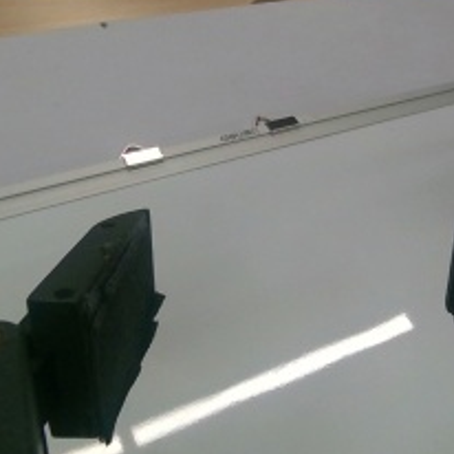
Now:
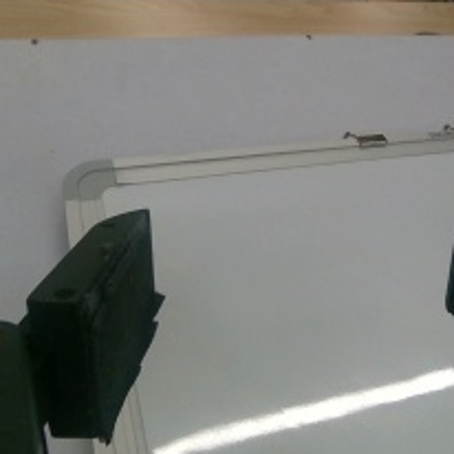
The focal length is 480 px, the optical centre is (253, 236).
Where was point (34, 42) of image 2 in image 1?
out of view
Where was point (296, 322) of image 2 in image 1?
hidden
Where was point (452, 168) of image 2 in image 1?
[250, 179]
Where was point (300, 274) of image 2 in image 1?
hidden
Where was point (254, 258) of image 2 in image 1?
out of view
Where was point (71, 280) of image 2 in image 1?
on the gripper
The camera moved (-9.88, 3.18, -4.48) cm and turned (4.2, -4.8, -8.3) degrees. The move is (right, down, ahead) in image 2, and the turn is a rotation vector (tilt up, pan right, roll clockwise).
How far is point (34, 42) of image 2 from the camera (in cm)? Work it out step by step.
Same point in image 1: out of view, so can't triangulate
Estimated depth ≈ 31.1 cm
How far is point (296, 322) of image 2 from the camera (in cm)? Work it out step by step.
Same point in image 1: hidden, so can't triangulate
Estimated depth ≈ 20.7 cm
